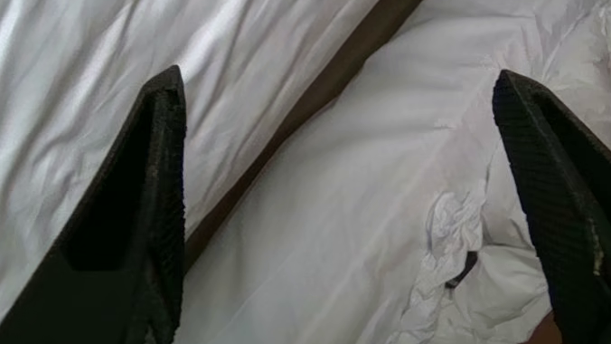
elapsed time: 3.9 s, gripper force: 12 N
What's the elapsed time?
3.9 s
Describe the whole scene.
Two dark, ridged gripper fingers reach in from the left and right edges. Below them lies wrinkled white material, split by a brown strip running diagonally. The material at the lower right is more crumpled, with a small dark spot in it.
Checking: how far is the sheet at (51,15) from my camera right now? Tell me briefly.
The camera is 36.3 centimeters from the sheet at (51,15).
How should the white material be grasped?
Gently pinch a raised fold.
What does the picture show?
A wrist-camera view of wrinkled white fabric or sheeting, with two dark gripper fingers at the sides.
